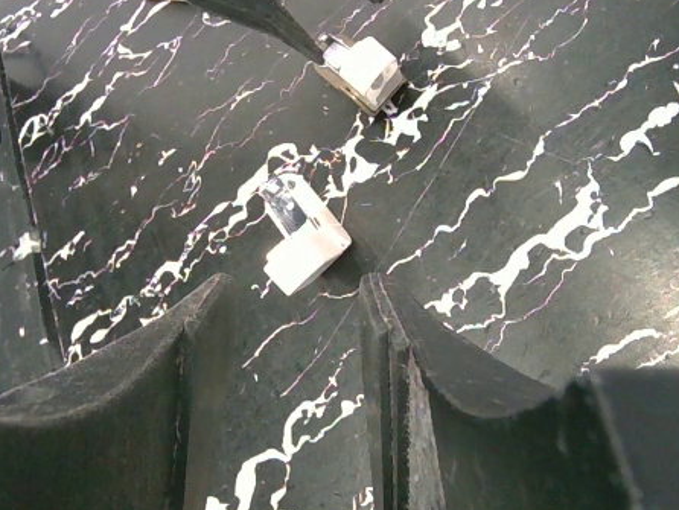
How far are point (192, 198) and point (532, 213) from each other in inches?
8.28

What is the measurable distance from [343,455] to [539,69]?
0.680ft

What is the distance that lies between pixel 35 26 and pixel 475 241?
47.2cm

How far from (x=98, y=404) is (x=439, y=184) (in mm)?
246

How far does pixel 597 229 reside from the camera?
0.839 ft

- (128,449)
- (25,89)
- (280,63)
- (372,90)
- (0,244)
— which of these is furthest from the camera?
(25,89)

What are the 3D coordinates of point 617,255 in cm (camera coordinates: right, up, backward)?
(11.5, 0.0, -25.0)

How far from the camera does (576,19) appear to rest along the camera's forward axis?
28.1 centimetres

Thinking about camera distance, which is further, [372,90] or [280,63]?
[280,63]

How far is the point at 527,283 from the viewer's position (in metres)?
0.265

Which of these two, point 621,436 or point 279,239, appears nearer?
point 621,436

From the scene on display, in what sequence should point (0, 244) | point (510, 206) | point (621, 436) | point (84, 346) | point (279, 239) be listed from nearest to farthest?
point (621, 436) < point (510, 206) < point (279, 239) < point (84, 346) < point (0, 244)

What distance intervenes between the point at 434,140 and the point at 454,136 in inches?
0.41

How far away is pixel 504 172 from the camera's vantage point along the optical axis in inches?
11.07

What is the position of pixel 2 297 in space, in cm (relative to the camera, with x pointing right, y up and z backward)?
(-26.0, -3.3, -45.7)

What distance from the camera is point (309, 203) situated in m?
0.309

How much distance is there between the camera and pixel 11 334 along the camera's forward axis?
17.36 inches

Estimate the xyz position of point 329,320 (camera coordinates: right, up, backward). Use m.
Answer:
(-0.005, -0.033, -0.310)

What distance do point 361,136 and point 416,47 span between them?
57 millimetres

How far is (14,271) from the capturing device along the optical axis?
0.457m

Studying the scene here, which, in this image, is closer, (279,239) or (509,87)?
(509,87)

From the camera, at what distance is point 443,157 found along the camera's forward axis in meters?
0.298

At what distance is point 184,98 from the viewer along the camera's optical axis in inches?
15.94
